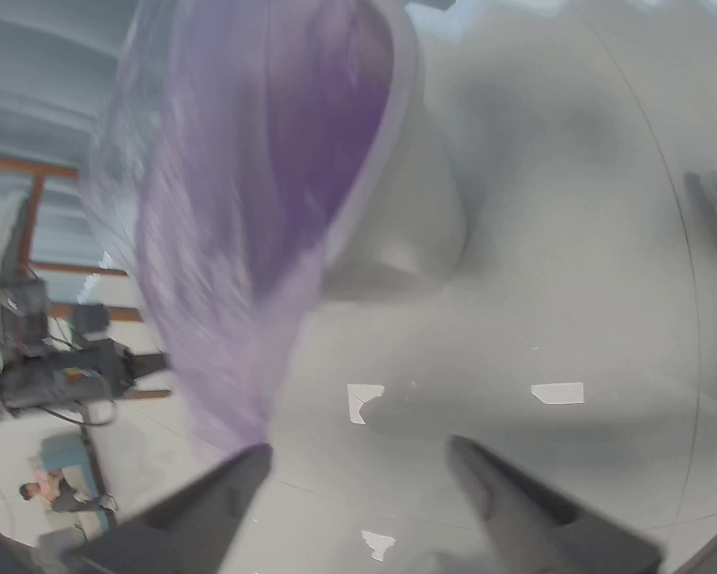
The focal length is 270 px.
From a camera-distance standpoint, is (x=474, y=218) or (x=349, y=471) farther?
(x=349, y=471)

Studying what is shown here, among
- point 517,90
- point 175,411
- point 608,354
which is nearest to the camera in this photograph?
point 608,354

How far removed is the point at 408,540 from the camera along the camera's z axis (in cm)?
29.7

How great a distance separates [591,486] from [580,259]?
9.85 inches

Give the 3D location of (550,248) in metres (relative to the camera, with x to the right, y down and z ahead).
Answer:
(0.201, -0.044, 0.253)

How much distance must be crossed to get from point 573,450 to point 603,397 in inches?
2.58

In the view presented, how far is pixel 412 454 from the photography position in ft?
1.017

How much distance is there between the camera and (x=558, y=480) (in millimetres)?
216

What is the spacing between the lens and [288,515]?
41.5 cm

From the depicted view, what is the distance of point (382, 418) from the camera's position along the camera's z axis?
33.7 cm

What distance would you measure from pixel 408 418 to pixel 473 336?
132 millimetres

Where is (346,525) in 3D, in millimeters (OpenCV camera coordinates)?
(-22, 382, 351)

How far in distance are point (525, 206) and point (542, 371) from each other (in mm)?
179

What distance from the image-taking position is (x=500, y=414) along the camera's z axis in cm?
26.2

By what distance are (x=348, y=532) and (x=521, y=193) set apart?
54.5cm

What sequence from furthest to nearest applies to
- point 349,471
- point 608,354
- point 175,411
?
point 175,411, point 349,471, point 608,354

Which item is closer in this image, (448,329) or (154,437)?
(448,329)

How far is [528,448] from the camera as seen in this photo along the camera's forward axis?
0.790 ft

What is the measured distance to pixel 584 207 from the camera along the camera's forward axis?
0.235 m

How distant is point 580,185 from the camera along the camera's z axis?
0.776 ft

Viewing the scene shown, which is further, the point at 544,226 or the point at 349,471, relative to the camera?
the point at 349,471

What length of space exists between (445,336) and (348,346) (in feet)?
0.441

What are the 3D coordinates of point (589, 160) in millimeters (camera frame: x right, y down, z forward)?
(248, -142, 230)
